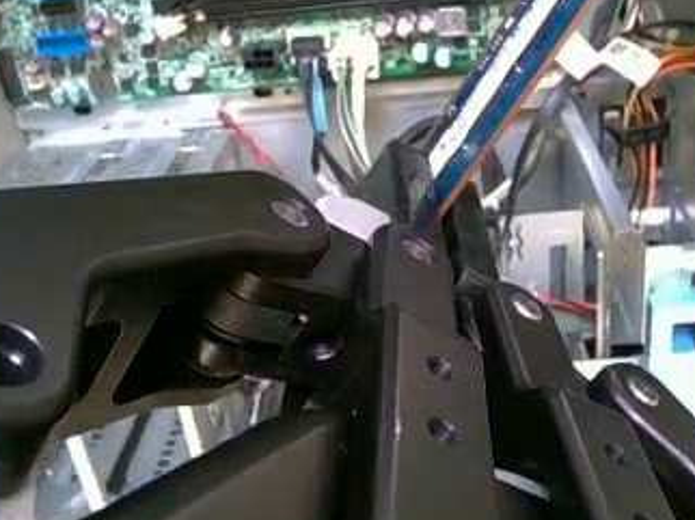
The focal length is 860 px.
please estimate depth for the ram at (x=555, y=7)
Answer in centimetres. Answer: Seen from the camera, the ram at (x=555, y=7) lies at a depth of 13.7 centimetres.
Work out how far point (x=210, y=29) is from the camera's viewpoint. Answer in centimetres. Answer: The camera is separated from point (x=210, y=29) by 36.1 centimetres.
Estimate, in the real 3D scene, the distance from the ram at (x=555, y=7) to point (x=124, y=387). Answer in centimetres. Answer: The direct distance between the ram at (x=555, y=7) and point (x=124, y=387) works out to 9.0 centimetres.
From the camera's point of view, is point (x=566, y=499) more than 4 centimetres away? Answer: Yes.
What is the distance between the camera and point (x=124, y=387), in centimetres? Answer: In camera coordinates, point (x=124, y=387) has a depth of 10.0 centimetres.
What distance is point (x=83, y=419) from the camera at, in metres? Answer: From where the picture was taken, point (x=83, y=419) is about 0.093 metres away.
